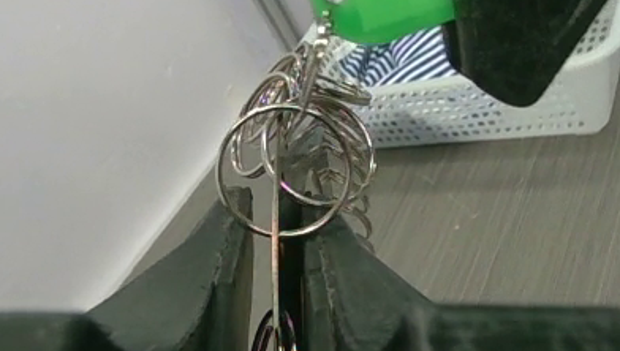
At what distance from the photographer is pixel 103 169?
796 millimetres

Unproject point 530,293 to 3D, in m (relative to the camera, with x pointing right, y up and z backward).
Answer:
(0.161, -0.085, -0.514)

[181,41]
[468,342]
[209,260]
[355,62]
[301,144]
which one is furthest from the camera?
[181,41]

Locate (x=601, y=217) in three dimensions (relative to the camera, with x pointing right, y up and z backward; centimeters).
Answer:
(22.3, -3.1, -53.4)

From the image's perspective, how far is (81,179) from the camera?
2.542ft

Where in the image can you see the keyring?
(294, 163)

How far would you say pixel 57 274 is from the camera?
0.757m

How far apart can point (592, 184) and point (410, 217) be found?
0.158 meters

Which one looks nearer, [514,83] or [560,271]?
[514,83]

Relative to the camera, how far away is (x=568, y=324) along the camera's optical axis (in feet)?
0.114

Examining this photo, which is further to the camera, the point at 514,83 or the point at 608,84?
the point at 608,84

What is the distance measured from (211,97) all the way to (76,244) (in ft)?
0.878

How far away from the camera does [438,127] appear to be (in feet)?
2.149

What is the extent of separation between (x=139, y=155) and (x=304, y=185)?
28.74 inches

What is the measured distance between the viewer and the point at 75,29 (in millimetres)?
759

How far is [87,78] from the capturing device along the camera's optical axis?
30.46 inches

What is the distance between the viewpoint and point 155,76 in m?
0.848

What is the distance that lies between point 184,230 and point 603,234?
457 millimetres
